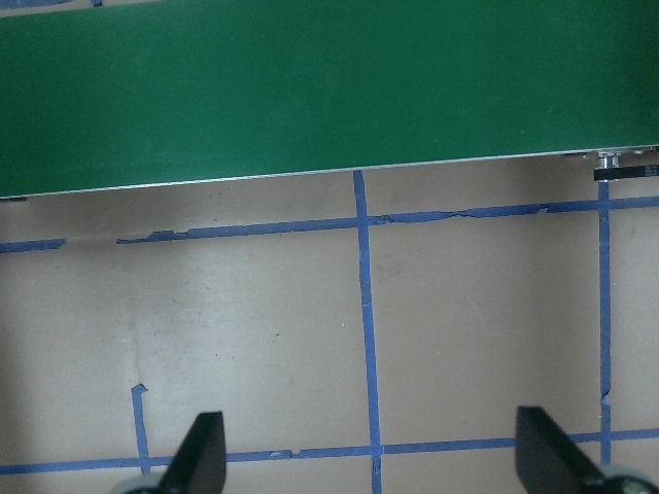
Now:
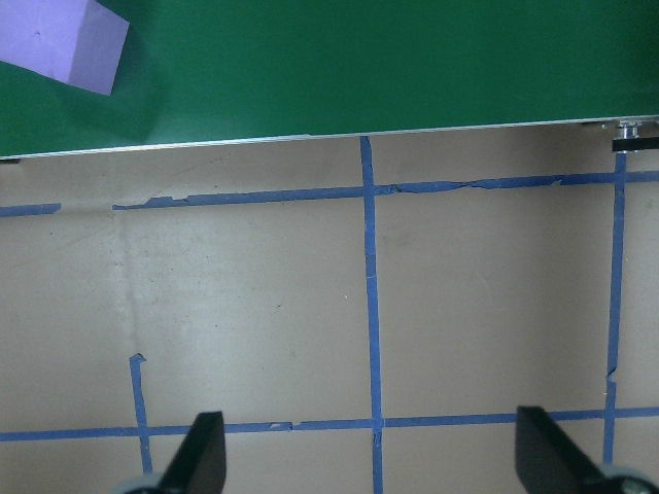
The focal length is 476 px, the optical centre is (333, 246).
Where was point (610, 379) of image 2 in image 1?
[603, 402]
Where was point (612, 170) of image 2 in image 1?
[595, 198]
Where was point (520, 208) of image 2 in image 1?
[509, 235]
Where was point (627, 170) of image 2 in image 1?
[610, 197]
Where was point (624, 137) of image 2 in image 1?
[604, 167]
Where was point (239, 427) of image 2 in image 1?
[239, 456]
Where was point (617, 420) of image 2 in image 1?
[613, 443]
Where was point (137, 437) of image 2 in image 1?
[138, 468]
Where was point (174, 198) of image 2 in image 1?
[175, 231]
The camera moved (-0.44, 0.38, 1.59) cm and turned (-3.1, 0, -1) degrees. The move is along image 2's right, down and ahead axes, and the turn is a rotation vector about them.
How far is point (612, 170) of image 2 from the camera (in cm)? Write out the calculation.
Same point in image 1: (595, 198)
Lens distortion: small
Without the rotation = (595, 198) rotated by (3.1, 0, 1) degrees = (598, 176)
Shift in x = 598 - 612 = -14 px
Pixels from centre = 598 - 333 = 265 px
Depth = (focal length * move right - pixels from centre * move ahead) / shift = (476 * (-0.44) - 265 * 1.59) / (-14) = (-209.44 - 421.35) / (-14) = -630.79 / (-14) = 45.1 cm
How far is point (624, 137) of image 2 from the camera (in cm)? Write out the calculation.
Same point in image 1: (604, 167)
Lens distortion: small
Without the rotation = (604, 167) rotated by (3.1, 0, 1) degrees = (608, 145)
Shift in x = 608 - 624 = -16 px
Pixels from centre = 608 - 333 = 275 px
Depth = (focal length * move right - pixels from centre * move ahead) / shift = (476 * (-0.44) - 275 * 1.59) / (-16) = (-209.44 - 437.25) / (-16) = -646.69 / (-16) = 40.4 cm
